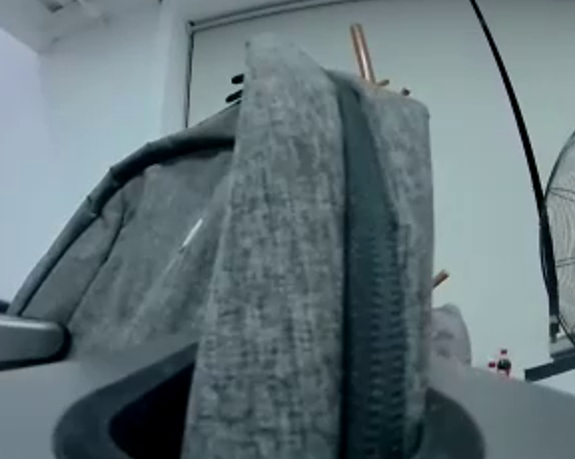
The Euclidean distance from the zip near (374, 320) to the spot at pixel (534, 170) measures 5.2 ft.
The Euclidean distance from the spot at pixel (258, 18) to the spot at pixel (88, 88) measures 3.6 ft.
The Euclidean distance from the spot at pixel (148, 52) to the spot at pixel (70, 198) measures 3.0 ft.
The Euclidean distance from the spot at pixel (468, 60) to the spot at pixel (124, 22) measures 6.7 ft.
